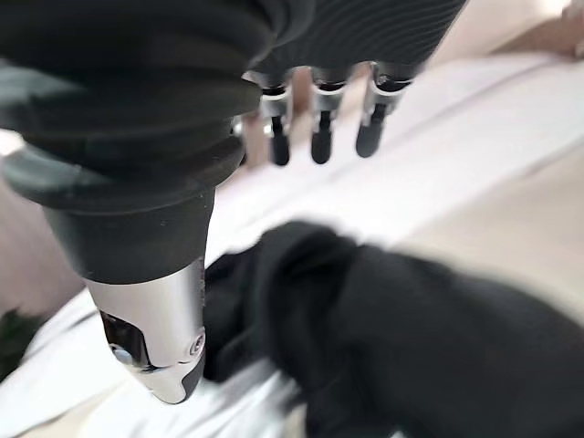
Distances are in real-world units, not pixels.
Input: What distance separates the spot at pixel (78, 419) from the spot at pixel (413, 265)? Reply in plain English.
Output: The vector from the spot at pixel (78, 419) to the spot at pixel (413, 265) has a length of 0.441 meters.
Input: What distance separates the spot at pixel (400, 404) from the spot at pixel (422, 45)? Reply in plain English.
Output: The vector from the spot at pixel (400, 404) to the spot at pixel (422, 45) has a length of 0.171 meters.
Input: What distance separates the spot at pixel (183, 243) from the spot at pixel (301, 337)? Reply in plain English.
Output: The vector from the spot at pixel (183, 243) to the spot at pixel (301, 337) has a length of 0.136 meters.
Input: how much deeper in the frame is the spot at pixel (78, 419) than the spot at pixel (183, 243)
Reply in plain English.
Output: Behind the spot at pixel (183, 243), at a greater camera distance, sits the spot at pixel (78, 419), by 0.287 meters.
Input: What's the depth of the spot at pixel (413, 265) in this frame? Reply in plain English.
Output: From the viewpoint of this photo, the spot at pixel (413, 265) is 0.188 meters away.
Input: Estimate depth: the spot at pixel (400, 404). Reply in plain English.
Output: Measured from the camera, the spot at pixel (400, 404) is 0.161 meters away.
